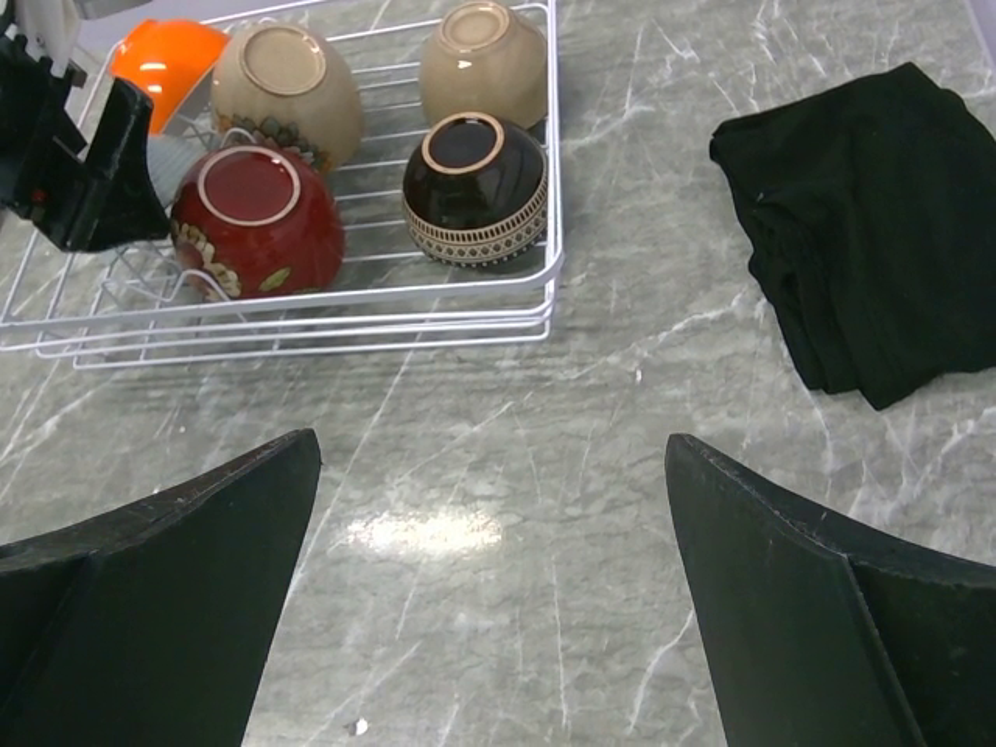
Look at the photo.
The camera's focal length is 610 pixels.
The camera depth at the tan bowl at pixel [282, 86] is 42.1 cm.
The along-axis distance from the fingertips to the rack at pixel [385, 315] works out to 22.9 cm.
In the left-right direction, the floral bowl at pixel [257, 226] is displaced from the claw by 15.0 cm left.
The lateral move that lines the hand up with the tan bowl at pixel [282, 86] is 15.5 cm left.
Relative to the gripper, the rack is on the left.
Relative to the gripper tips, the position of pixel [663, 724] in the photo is lower.
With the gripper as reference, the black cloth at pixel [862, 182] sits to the right.
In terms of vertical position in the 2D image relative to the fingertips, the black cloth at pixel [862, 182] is further up.
